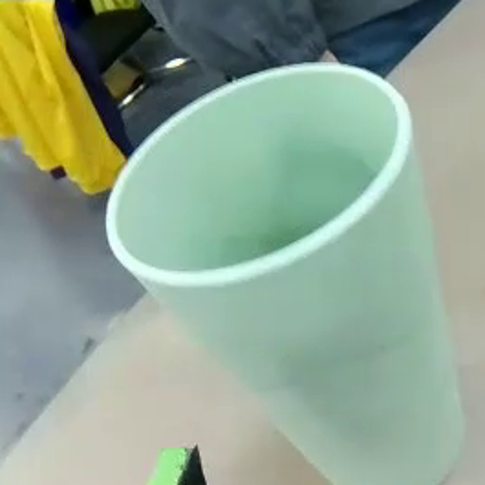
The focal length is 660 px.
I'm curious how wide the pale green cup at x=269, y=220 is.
7.3 centimetres

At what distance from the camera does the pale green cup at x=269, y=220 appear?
23.1 centimetres

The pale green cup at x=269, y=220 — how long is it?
13.4 centimetres

